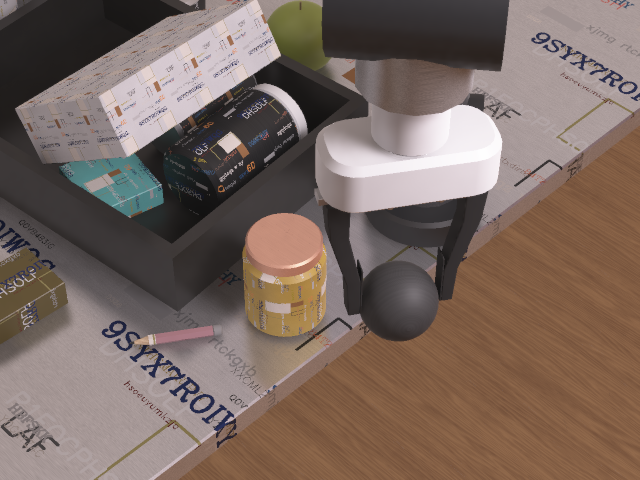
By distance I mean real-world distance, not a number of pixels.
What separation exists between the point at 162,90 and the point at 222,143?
9.3 cm

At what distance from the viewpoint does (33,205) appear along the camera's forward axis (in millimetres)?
1527

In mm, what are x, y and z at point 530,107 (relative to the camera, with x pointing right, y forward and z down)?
(236, 1669, -148)

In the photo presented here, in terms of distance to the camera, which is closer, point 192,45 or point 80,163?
point 192,45

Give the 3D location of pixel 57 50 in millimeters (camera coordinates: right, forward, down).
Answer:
(-306, 1734, -221)

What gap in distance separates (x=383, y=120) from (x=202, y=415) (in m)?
0.53

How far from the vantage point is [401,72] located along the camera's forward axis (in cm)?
86.7

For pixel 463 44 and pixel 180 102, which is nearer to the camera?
pixel 463 44

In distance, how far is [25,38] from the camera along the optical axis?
1.68 m

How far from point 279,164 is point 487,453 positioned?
0.85 m

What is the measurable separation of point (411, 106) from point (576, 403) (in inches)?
57.09

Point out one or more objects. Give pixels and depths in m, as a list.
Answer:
- pencil [180,335]: 1.420 m
- jar [284,275]: 1.367 m

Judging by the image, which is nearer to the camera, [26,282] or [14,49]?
[26,282]

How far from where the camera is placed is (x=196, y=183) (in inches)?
59.12

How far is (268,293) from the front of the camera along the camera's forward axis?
1.38 m

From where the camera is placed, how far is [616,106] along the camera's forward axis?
5.480ft

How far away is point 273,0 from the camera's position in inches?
71.15

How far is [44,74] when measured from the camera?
1.70 metres
